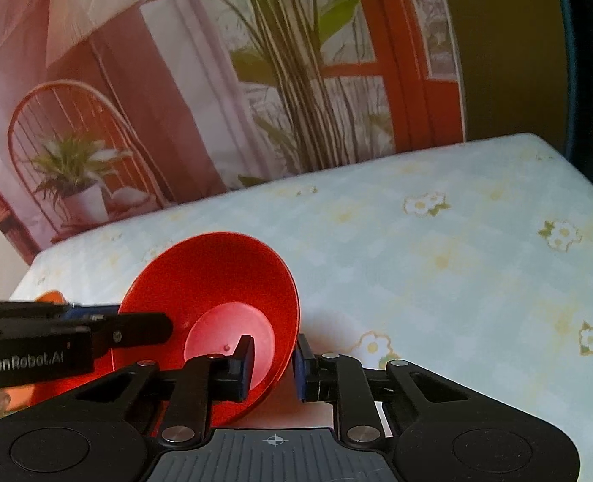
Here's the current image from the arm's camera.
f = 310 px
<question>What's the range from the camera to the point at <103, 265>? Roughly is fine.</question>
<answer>About 385 mm.</answer>
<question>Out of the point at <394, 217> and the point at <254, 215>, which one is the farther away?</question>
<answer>The point at <254, 215>.</answer>
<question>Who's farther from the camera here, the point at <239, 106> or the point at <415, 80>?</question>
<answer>The point at <239, 106>.</answer>
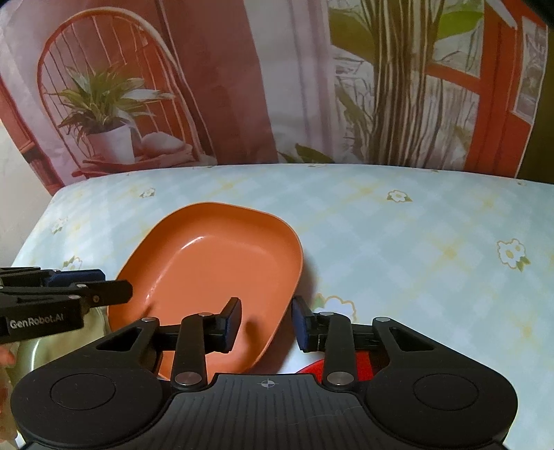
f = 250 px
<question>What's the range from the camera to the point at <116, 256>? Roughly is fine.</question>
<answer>About 257 mm.</answer>
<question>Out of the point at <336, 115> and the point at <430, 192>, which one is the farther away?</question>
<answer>The point at <336, 115>.</answer>
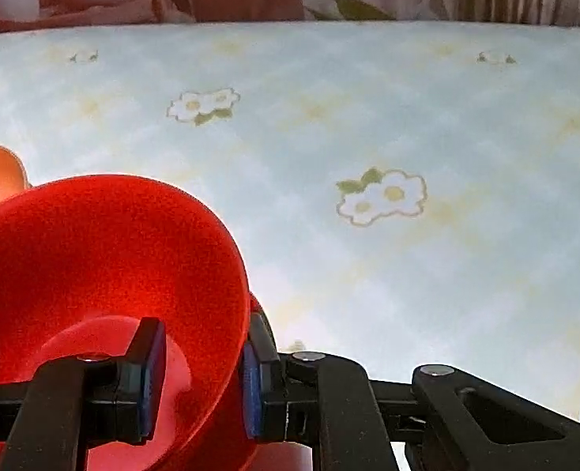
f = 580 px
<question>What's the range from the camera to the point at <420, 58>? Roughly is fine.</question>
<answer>About 373 mm.</answer>
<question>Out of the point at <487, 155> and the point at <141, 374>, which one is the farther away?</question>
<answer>The point at <487, 155>.</answer>
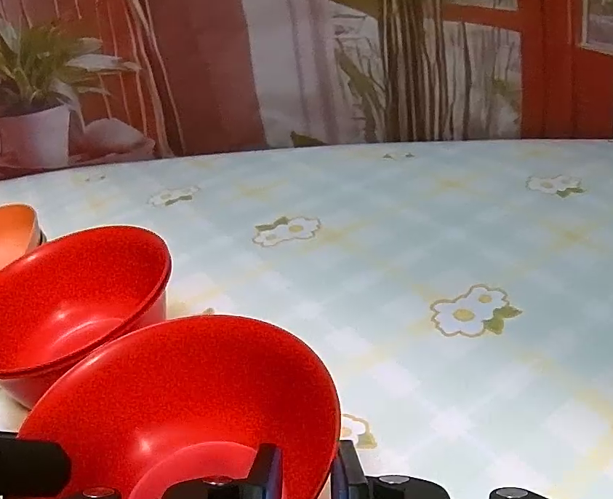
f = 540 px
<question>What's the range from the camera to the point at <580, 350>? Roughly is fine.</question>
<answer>About 233 mm.</answer>
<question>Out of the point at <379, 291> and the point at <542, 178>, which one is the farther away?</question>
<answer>The point at <542, 178>.</answer>
